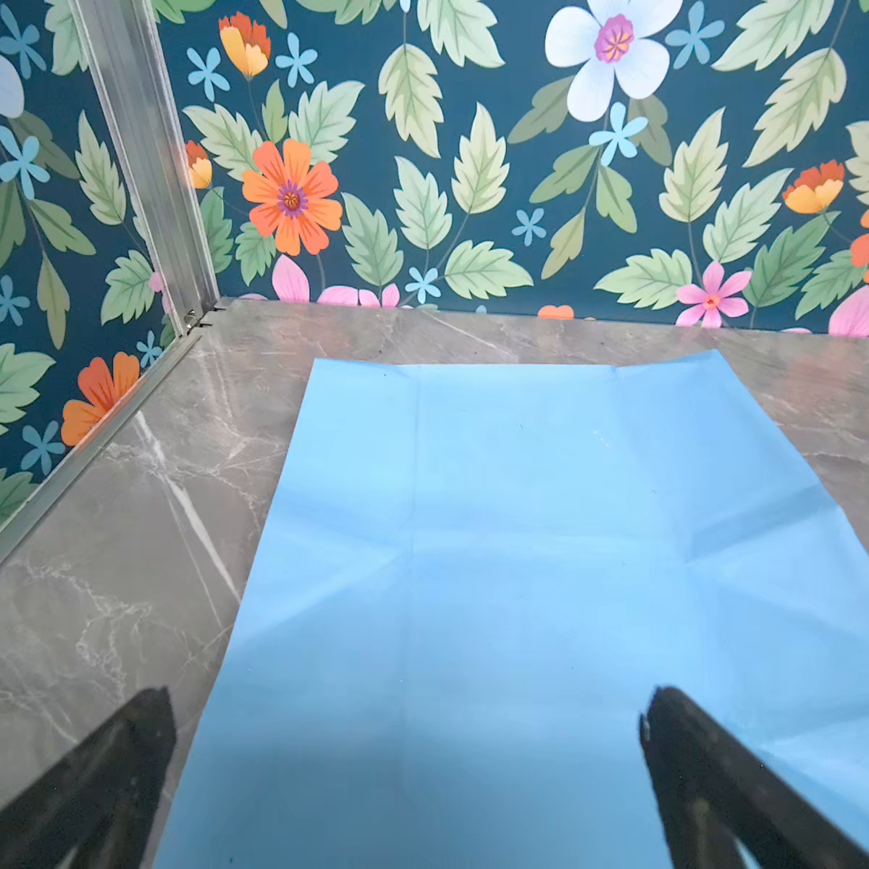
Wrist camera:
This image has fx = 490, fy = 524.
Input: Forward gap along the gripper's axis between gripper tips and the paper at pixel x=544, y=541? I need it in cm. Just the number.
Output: 13.3
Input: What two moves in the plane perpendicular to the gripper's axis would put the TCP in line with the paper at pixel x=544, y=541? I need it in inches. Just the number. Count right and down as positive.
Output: +2.7, +2.5
